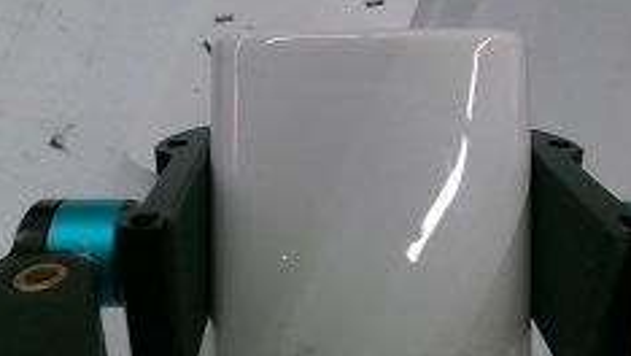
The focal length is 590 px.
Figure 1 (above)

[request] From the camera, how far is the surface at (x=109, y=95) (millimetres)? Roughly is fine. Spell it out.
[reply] Two hundred sixty-one millimetres
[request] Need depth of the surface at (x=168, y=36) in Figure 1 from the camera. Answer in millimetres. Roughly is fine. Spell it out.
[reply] Two hundred sixty-three millimetres
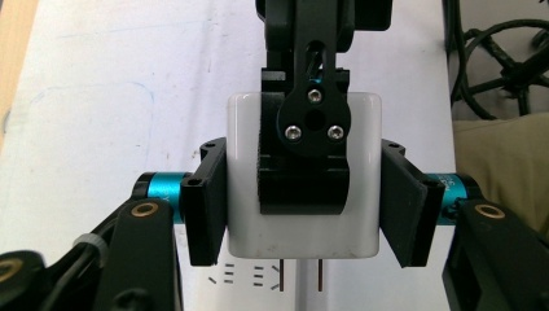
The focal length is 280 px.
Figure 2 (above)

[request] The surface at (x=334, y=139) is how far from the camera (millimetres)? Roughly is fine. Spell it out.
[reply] Seventy-six millimetres
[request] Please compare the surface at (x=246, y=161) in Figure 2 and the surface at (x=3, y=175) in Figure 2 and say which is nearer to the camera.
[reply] The surface at (x=246, y=161) in Figure 2
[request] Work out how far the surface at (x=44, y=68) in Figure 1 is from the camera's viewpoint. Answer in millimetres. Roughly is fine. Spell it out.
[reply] Two hundred sixty-three millimetres
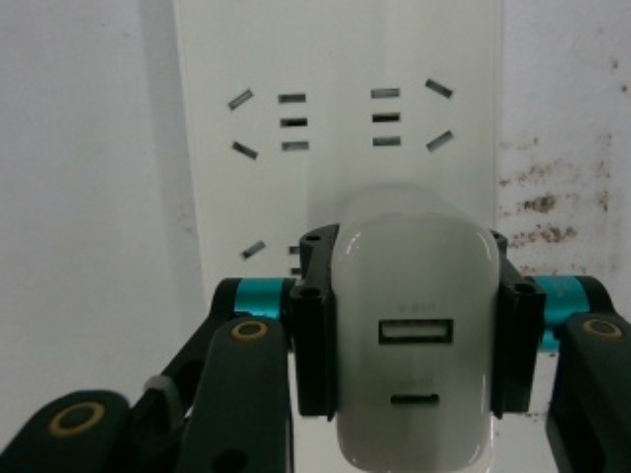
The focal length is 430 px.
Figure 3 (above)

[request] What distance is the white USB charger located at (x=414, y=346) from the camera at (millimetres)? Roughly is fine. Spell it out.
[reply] Seventy-nine millimetres
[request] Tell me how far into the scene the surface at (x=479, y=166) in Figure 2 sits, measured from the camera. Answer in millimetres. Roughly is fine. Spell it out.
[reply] Three hundred forty-nine millimetres
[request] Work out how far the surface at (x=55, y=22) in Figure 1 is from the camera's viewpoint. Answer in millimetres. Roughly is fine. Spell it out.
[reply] Two hundred sixty-five millimetres
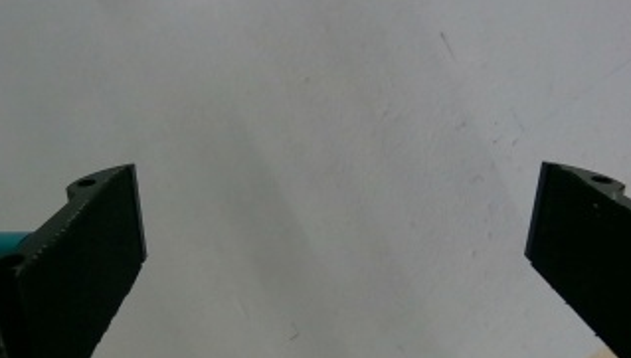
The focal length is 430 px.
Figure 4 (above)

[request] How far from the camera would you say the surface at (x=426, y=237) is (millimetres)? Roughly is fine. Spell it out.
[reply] Two hundred sixteen millimetres
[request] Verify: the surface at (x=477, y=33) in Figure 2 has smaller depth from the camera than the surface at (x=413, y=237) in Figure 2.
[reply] Nope
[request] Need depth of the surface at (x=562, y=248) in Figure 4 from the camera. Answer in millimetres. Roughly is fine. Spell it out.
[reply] Ninety-four millimetres
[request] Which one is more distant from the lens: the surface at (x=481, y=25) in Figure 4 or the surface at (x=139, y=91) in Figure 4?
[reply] The surface at (x=481, y=25) in Figure 4
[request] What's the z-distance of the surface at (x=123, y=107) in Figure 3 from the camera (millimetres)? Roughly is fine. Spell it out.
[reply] One hundred fifty-five millimetres
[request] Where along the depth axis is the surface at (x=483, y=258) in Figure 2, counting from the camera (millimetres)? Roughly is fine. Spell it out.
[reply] Fifty-five millimetres
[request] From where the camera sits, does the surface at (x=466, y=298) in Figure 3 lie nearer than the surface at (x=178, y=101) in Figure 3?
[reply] Yep
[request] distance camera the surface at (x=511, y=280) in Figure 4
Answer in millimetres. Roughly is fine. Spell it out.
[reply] Two hundred twenty-seven millimetres
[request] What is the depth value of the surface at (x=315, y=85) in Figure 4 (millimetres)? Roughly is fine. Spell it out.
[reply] One hundred ninety-nine millimetres
